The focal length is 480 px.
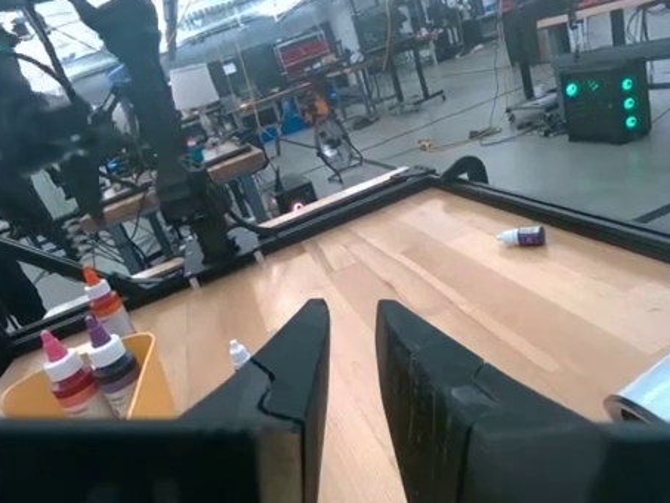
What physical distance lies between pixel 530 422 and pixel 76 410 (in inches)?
15.81

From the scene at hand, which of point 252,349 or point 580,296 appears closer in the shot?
point 580,296

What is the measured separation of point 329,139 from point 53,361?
408.5 centimetres

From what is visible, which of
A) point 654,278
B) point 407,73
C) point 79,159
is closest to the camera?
point 654,278

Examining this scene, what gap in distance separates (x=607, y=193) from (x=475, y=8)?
8.494 ft

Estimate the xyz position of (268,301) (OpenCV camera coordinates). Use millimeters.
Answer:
(-86, 63, 607)

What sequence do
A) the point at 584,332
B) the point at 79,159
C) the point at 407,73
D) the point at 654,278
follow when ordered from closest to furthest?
the point at 584,332
the point at 654,278
the point at 79,159
the point at 407,73

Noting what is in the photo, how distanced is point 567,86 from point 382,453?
369.8cm

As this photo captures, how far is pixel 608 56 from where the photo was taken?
320.6 cm

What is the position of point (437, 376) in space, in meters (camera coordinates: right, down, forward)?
(0.015, 0.019, 0.072)

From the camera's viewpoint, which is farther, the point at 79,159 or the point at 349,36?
the point at 349,36

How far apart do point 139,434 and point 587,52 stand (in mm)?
4107

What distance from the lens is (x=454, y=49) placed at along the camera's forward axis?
4.447m

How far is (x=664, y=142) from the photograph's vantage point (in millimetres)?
2997

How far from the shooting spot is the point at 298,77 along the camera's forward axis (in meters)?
4.157

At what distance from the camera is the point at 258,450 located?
1.40 inches

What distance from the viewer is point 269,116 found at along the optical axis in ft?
13.604

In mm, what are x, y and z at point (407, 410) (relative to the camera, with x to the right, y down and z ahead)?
(13, 28, 86)

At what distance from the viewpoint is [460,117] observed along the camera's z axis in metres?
4.327

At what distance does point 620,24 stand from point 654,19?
196 millimetres

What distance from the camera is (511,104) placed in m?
4.264

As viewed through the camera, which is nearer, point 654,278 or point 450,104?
point 654,278

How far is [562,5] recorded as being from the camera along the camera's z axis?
3502mm
